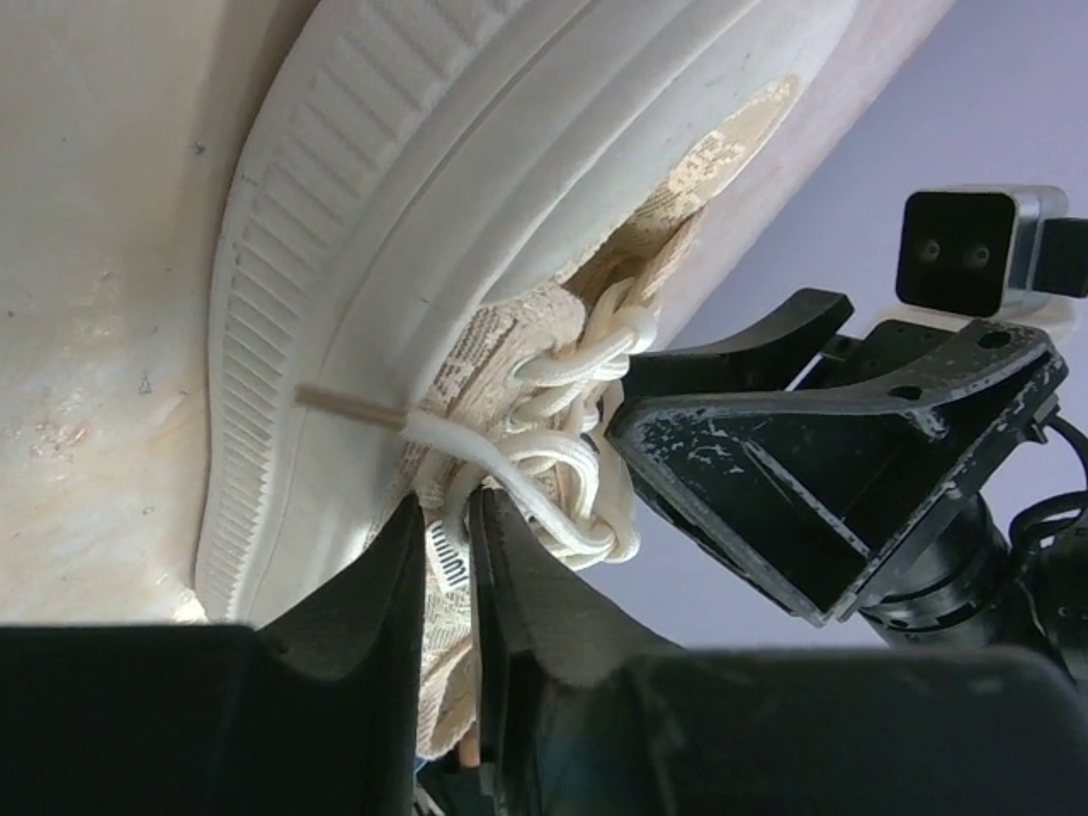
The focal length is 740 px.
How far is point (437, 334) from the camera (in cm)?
10.8
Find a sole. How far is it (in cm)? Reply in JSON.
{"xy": [476, 126], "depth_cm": 9.3}
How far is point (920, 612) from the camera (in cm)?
25.1
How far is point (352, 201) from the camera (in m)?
0.102
